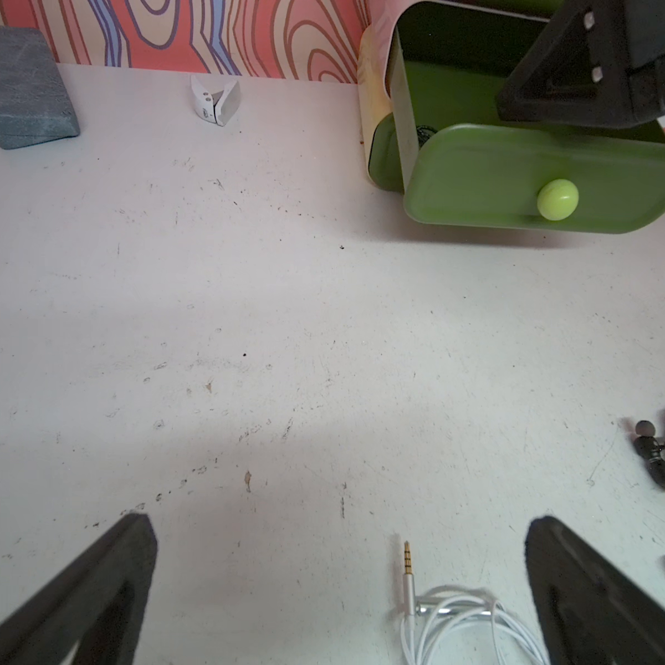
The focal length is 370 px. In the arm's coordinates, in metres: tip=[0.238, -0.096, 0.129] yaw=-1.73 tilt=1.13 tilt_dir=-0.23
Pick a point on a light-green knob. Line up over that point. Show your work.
Light-green knob: pixel (559, 195)
Spot straight below the gripper: (316, 582)
Error right in the picture ≈ 0.138 m
Error up in the picture ≈ 0.186 m
Picture right, in the arm's axes = (cos(yaw), sin(yaw)) = (cos(-1.73), sin(-1.73)) = (-0.159, -0.987)
Picture up, in the arm's axes = (-sin(yaw), cos(yaw)) = (0.987, -0.159)
Move = error right × picture right + error up × picture up = 0.138 × (-0.159, -0.987) + 0.186 × (0.987, -0.159) = (0.162, -0.166) m
New position = tip + move = (0.238, -0.096) + (0.162, -0.166) = (0.400, -0.262) m
Distance to move = √(0.162² + (-0.166)²) = 0.232 m
Lined up to begin with (within 0.02 m)? 0.232 ≥ 0.02, so no
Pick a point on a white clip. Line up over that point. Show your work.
White clip: pixel (215, 105)
Spot straight below the gripper: (316, 582)
Error right in the picture ≈ -0.127 m
Error up in the picture ≈ 0.398 m
Picture right, in the arm's axes = (cos(yaw), sin(yaw)) = (cos(-1.73), sin(-1.73)) = (-0.159, -0.987)
Picture up, in the arm's axes = (-sin(yaw), cos(yaw)) = (0.987, -0.159)
Move = error right × picture right + error up × picture up = -0.127 × (-0.159, -0.987) + 0.398 × (0.987, -0.159) = (0.413, 0.062) m
New position = tip + move = (0.238, -0.096) + (0.413, 0.062) = (0.651, -0.034) m
Distance to move = √(0.413² + 0.062²) = 0.418 m
Lined up to begin with (within 0.02 m)? 0.418 ≥ 0.02, so no
